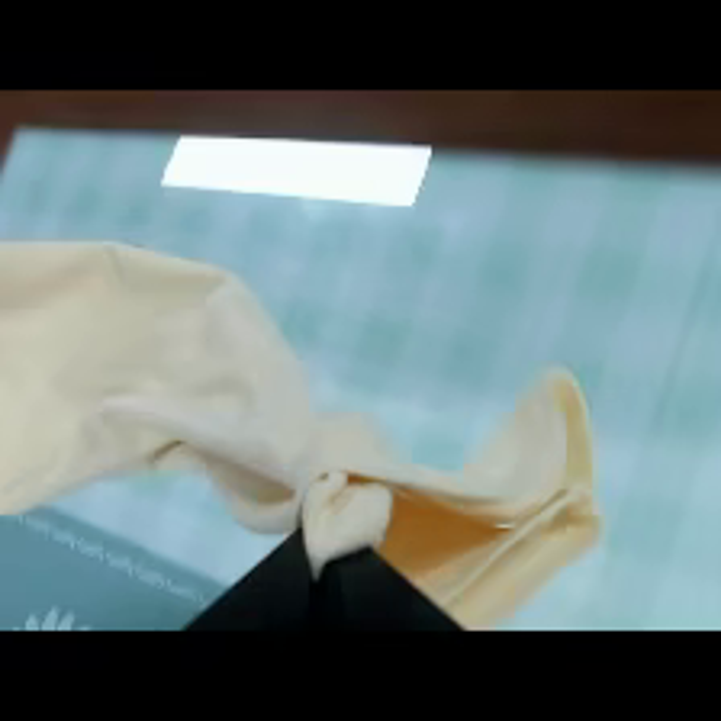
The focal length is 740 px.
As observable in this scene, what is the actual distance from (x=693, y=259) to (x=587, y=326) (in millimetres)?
80

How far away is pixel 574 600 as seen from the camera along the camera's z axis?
19.00 inches

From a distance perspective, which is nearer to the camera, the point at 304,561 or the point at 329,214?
the point at 304,561

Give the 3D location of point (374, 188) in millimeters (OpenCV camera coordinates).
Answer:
(53, -183, 635)

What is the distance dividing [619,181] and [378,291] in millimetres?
195

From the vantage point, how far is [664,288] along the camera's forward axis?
50.8 centimetres

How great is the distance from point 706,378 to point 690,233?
0.334 feet

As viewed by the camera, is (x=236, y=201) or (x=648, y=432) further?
(x=236, y=201)

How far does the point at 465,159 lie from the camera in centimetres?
60.3

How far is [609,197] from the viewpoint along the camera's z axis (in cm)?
53.7

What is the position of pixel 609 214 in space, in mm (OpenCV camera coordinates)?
(214, -135, 534)

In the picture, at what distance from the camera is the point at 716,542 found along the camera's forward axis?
468 millimetres

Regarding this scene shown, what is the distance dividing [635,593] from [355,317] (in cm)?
29.0

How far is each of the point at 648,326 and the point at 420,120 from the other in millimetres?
267

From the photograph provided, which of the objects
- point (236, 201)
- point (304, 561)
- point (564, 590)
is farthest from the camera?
point (236, 201)

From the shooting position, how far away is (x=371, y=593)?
0.486ft

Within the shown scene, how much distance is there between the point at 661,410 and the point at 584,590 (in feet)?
0.431

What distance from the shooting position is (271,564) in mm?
164

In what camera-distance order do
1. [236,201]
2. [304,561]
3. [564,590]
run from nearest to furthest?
[304,561], [564,590], [236,201]

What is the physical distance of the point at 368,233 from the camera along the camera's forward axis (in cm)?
61.8

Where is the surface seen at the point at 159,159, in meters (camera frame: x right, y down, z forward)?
(-0.156, -0.244, 0.747)

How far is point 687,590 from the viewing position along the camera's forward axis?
18.39 inches

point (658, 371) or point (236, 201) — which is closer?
point (658, 371)
